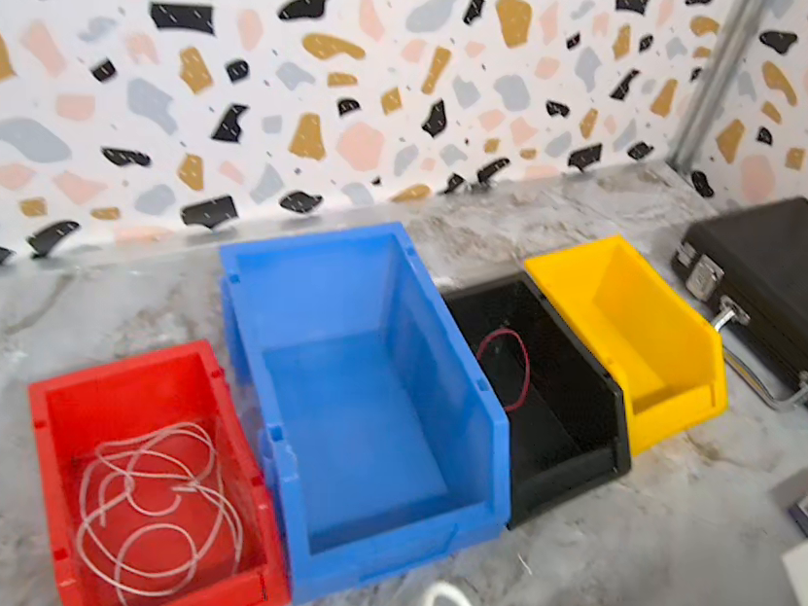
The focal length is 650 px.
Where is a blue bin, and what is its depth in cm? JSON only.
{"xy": [381, 438], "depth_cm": 53.4}
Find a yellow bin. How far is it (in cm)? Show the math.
Pixel: (634, 320)
Edge pixels: (589, 243), (694, 425)
Apparent size = sqrt((694 - 589)**2 + (425 - 243)**2) = 210 px
True size ~ 18.5 cm
Depth = focal length * true size / apparent size = 650 * 18.5 / 210 = 57.3 cm
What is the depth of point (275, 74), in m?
0.619
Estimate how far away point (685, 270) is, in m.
0.723
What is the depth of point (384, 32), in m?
0.643
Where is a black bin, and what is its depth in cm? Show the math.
Pixel: (582, 429)
Edge pixels: (512, 275), (576, 495)
Apparent size = sqrt((576 - 512)**2 + (495 - 275)**2) = 229 px
True size ~ 18.3 cm
Depth = focal length * true size / apparent size = 650 * 18.3 / 229 = 51.9 cm
